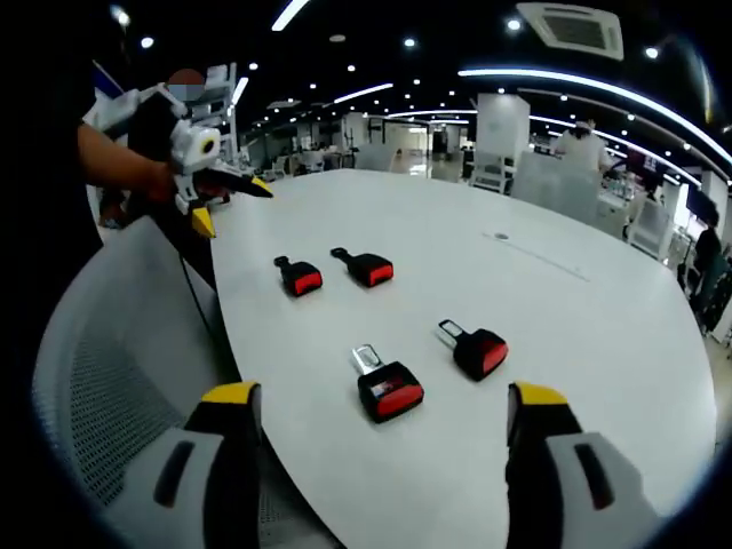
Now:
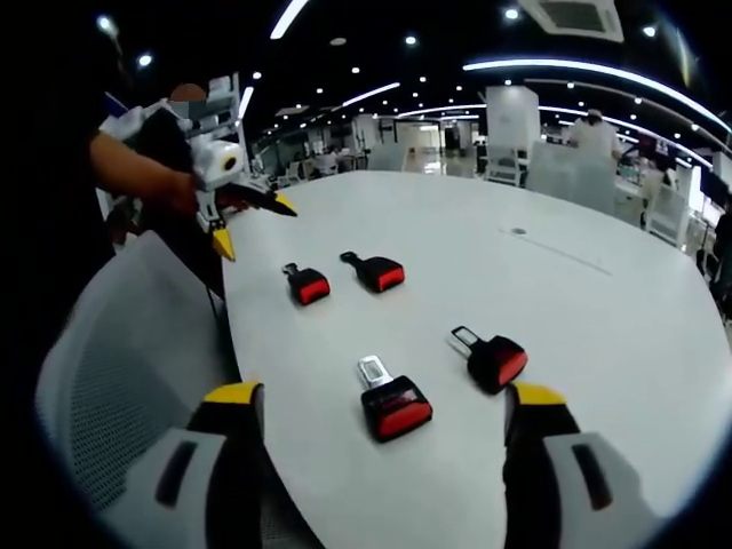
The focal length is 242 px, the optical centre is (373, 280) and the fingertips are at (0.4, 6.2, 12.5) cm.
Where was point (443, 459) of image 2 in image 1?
[434, 438]
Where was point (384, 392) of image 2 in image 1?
[379, 377]
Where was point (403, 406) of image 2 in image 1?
[397, 389]
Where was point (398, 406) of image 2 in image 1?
[393, 389]
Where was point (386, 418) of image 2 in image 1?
[382, 400]
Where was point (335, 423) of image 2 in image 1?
[332, 406]
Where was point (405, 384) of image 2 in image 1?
[398, 369]
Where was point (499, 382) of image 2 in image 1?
[483, 370]
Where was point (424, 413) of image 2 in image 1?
[417, 395]
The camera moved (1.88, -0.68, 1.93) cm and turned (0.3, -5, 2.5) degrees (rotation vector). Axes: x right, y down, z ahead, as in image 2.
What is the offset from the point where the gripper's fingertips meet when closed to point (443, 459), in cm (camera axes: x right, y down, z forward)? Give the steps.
In image 1: (434, 438)
Lens distortion: too large to triangulate
Estimated depth ~ 14.6 cm
Right of the camera ~ 5.5 cm
Down from the camera ~ 14.1 cm
Offset = (right, down, depth) - fingertips = (5.5, 14.1, 14.6) - (0.4, 6.2, 12.5) = (5.1, 7.9, 2.1) cm
If I closed now, would that point be between the fingertips? no
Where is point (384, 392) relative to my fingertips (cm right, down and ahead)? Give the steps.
In image 1: (379, 377)
Lens distortion: small
With the camera's turn undone = (379, 377) rotated by (-0.3, 5, -2.5) degrees = (405, 378)
Disparity in x = 405 - 384 = 21 px
Pixels from centre = 405 - 373 = 32 px
Depth = (focal length * move right - pixels from centre * move ahead) / disparity = (242 * 1.88 - 32 * 1.93) / 21 = (454.96 - 61.76) / 21 = 393.2 / 21 = 18.7 cm
Right of the camera ~ 1.0 cm
Down from the camera ~ 9.4 cm
Offset = (right, down, depth) - fingertips = (1.0, 9.4, 18.7) - (0.4, 6.2, 12.5) = (0.6, 3.2, 6.2) cm
If I closed now, would that point be between the fingertips? no
